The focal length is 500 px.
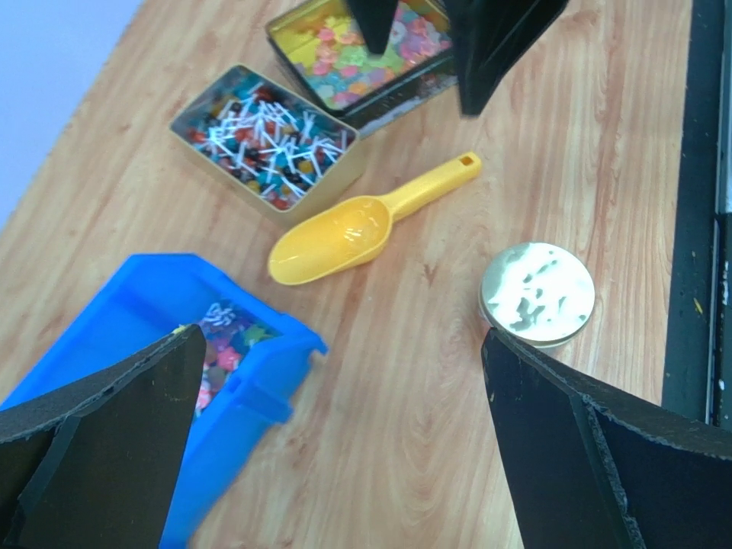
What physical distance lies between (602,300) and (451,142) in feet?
0.72

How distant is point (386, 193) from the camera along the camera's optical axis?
1.679ft

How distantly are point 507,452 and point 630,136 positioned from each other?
472mm

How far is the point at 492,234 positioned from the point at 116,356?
0.36m

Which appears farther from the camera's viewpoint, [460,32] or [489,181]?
[489,181]

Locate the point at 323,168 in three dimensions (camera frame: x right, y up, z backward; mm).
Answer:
(-45, 111, -515)

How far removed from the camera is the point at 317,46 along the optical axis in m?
0.60

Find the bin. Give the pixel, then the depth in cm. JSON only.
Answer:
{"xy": [114, 332], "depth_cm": 40.1}

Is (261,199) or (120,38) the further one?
(120,38)

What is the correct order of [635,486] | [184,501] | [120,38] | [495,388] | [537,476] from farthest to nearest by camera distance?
[120,38]
[184,501]
[495,388]
[537,476]
[635,486]

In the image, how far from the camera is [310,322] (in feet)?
1.52

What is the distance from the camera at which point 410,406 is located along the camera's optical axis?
1.383 ft

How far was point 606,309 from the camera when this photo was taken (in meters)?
0.43

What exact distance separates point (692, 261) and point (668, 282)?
0.152 feet

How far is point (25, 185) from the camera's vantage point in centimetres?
58.2

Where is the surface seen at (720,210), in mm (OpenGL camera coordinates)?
(324, 59, -462)

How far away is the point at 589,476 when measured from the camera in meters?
0.09

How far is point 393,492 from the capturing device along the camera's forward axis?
395mm
